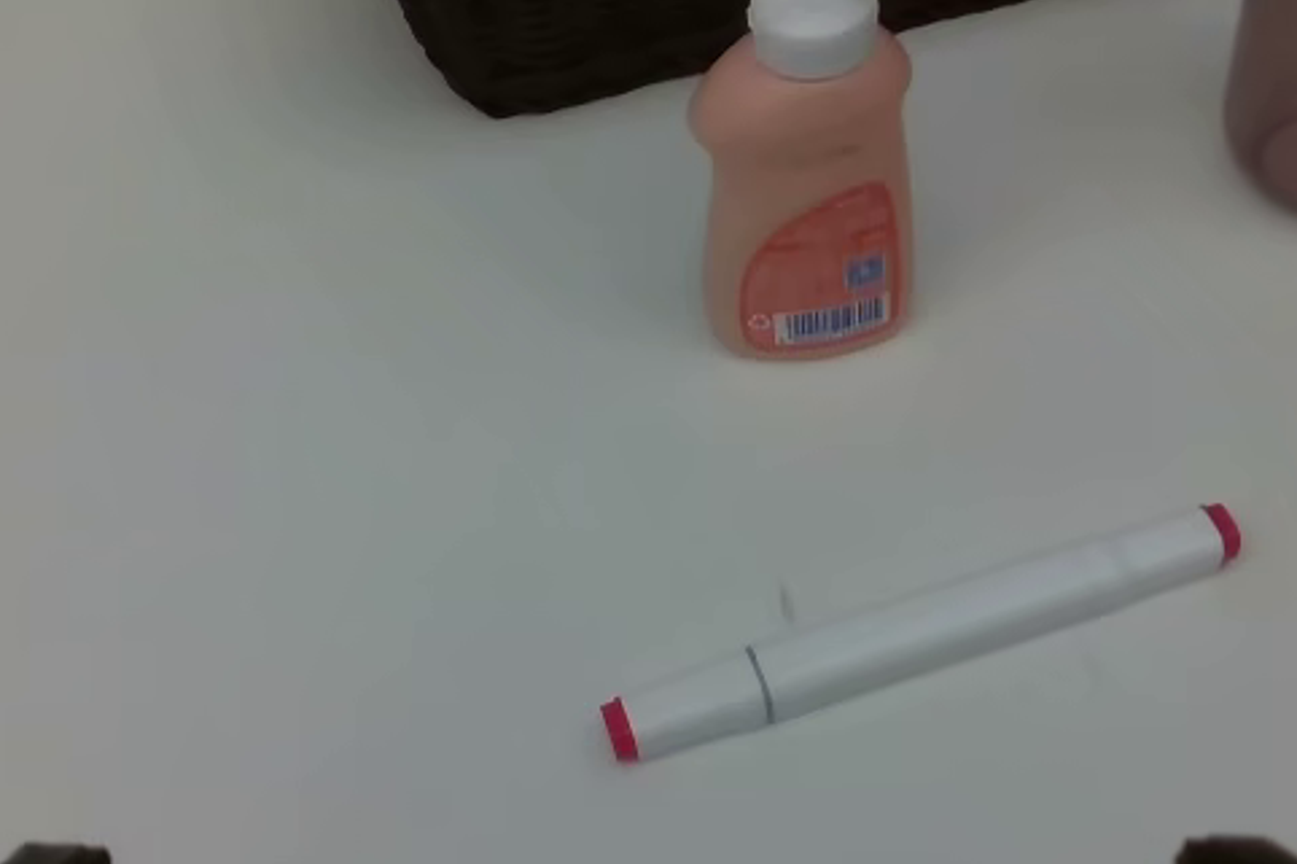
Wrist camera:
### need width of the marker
My estimate is 0.017 m.

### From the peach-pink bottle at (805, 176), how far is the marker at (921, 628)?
I get 0.111 m.

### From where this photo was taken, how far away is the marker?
Maybe 0.383 m.

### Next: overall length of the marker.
Best guess, 0.157 m.

